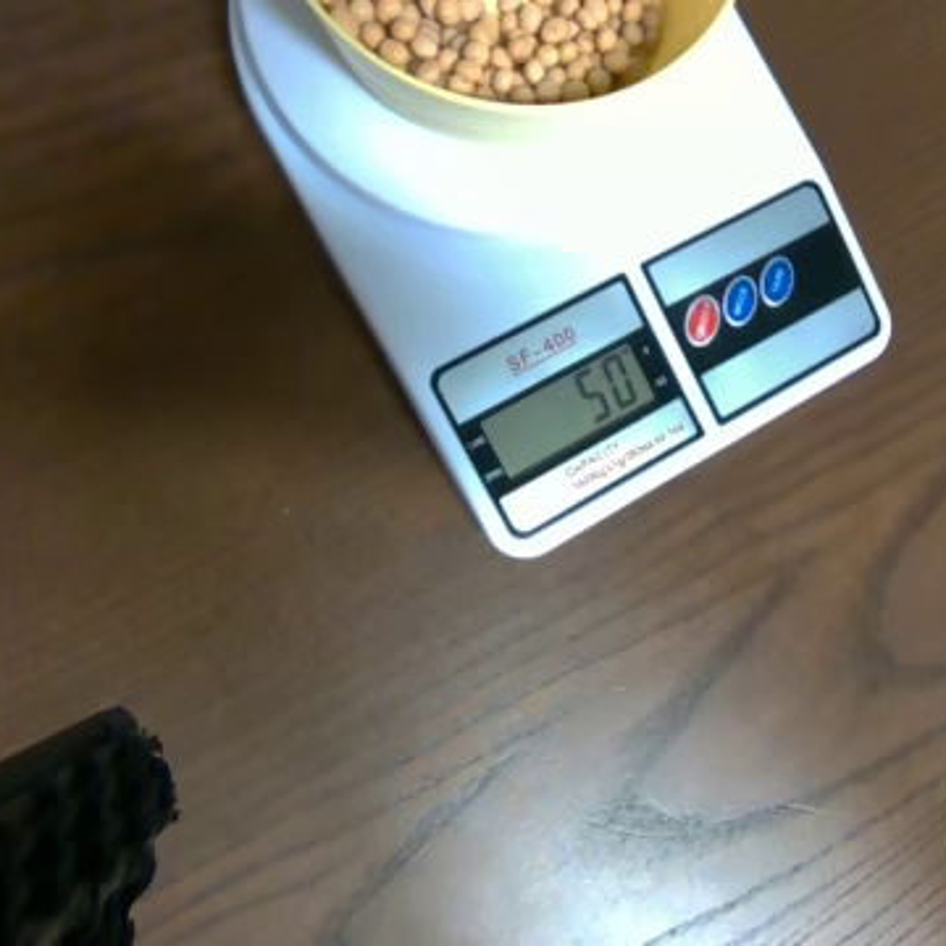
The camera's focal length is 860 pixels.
How far would the fingers have to move in a straight line to touch the scale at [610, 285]?
Answer: Estimated at 183mm.
Is it a move to the right to line the TCP up with the bowl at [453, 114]? Return a boolean.
Answer: False
Please say distance from gripper finger tip until the display.
Answer: It measures 170mm.
how about the bowl, up or down from the gripper axis in the gripper cam?
Answer: Should be up.
